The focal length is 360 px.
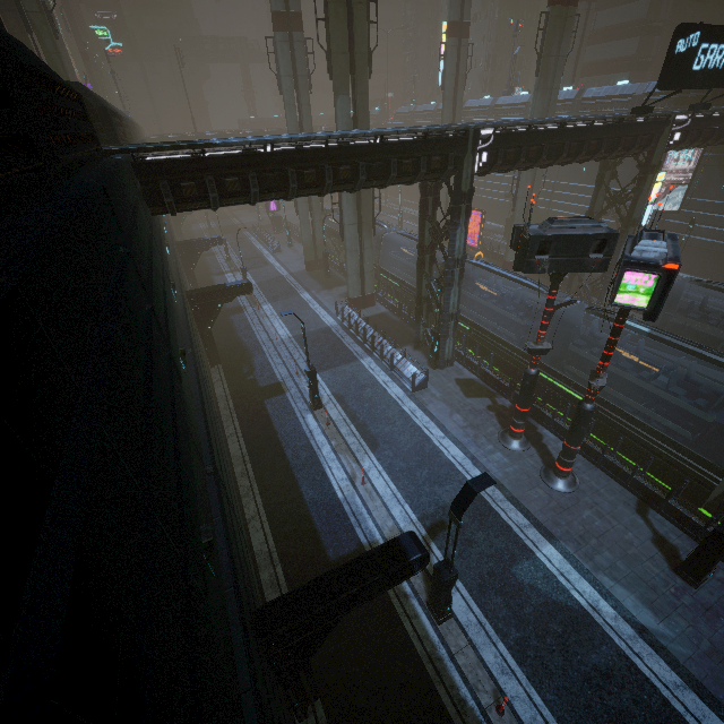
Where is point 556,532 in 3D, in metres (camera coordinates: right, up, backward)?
(6.88, -6.04, -12.84)

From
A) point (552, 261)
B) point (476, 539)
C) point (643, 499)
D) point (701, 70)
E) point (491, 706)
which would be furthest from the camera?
point (701, 70)

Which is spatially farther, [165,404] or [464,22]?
[464,22]

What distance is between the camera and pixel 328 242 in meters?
41.2

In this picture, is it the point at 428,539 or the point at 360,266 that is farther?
the point at 360,266

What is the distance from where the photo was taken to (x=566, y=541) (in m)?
12.6

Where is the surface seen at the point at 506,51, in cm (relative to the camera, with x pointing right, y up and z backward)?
(2485, 5351, -6238)

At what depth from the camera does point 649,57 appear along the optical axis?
41.5m

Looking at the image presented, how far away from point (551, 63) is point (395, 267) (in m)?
17.4

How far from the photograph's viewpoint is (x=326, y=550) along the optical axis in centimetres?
1268

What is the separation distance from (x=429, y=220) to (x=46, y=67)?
1479cm

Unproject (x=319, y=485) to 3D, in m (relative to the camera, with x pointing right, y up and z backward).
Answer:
(-1.75, -5.11, -14.95)

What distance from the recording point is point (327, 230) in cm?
3956

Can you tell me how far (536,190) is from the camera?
30.3m

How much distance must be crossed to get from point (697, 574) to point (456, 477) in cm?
759

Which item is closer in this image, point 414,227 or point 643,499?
point 643,499

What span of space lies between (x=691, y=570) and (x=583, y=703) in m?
5.39

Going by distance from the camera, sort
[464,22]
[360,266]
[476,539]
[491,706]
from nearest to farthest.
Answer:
[491,706] → [476,539] → [360,266] → [464,22]

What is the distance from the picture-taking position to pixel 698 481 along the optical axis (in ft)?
42.9

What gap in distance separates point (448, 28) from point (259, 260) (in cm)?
2735

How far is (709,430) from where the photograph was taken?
13875 millimetres

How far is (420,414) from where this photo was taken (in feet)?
59.9

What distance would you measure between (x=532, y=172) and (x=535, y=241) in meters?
22.9
